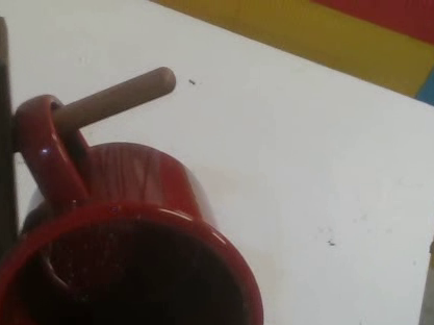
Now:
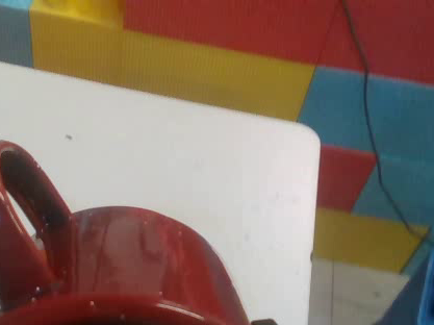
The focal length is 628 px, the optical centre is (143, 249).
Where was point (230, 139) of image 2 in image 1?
[358, 110]
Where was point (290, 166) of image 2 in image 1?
[419, 149]
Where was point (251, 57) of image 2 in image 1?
[377, 30]
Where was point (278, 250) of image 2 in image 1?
[396, 235]
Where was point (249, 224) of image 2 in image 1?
[368, 203]
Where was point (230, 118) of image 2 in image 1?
[360, 89]
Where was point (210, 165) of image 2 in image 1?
[334, 134]
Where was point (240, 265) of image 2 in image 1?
[355, 244]
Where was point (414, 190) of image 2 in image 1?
out of view
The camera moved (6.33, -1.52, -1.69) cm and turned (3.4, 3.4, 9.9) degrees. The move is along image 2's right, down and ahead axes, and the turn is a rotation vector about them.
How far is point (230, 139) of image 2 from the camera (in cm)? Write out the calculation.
In image 1: (358, 110)
Lens distortion: small
Corrected for the turn = (358, 110) rotated by (-3.4, -3.4, -9.9) degrees = (292, 120)
Shift in x = 292 - 230 = 62 px
Pixels from centre = 292 - 143 = 149 px
Depth = (focal length * move right - pixels from centre * move ahead) / shift = (628 * 6.33 - 149 * (-1.69)) / 62 = (3975.24 - (-251.81)) / 62 = 4227.05 / 62 = 68.2 cm
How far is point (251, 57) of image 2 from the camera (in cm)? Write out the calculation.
In image 1: (377, 30)
Lens distortion: small
Corrected for the turn = (377, 30) rotated by (-3.4, -3.4, -9.9) degrees = (295, 42)
Shift in x = 295 - 251 = 44 px
Pixels from centre = 295 - 143 = 152 px
Depth = (focal length * move right - pixels from centre * move ahead) / shift = (628 * 6.33 - 152 * (-1.69)) / 44 = (3975.24 - (-256.88)) / 44 = 4232.12 / 44 = 96.2 cm
